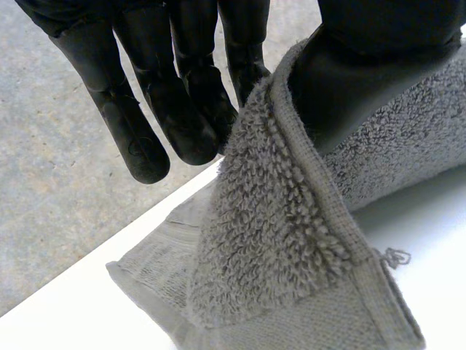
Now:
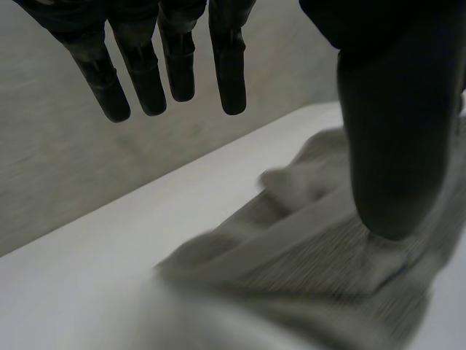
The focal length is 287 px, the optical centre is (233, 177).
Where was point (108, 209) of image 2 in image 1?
[201, 178]
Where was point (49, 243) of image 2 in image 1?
[157, 213]
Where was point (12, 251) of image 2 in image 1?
[126, 225]
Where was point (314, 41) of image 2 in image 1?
out of view
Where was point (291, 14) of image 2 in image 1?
out of view
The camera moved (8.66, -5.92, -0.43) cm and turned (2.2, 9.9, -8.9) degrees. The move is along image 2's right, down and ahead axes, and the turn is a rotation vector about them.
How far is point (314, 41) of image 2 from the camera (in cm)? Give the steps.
Same point in image 1: out of view, so can't triangulate
Depth by eye ≈ 100.1 cm
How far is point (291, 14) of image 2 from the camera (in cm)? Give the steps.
Same point in image 1: out of view, so can't triangulate
Depth by eye ≈ 91.6 cm
